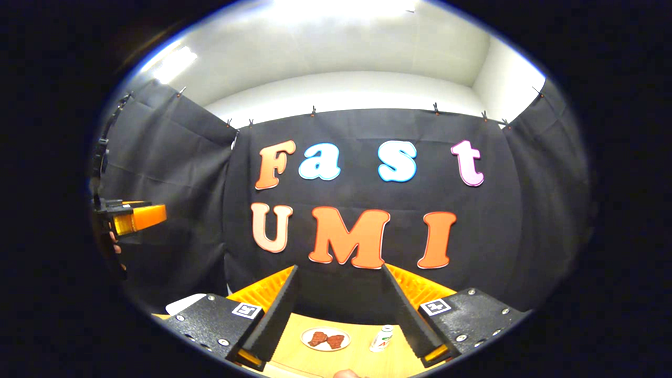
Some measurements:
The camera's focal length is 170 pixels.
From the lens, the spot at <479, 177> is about 0.673 m away.
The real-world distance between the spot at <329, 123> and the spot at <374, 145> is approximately 0.341 m.
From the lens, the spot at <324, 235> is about 0.775 m away.
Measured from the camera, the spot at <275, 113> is 1.275 m away.
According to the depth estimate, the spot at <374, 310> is 0.638 m from the camera.
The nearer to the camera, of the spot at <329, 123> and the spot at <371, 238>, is the spot at <371, 238>.
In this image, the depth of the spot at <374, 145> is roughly 0.854 m.
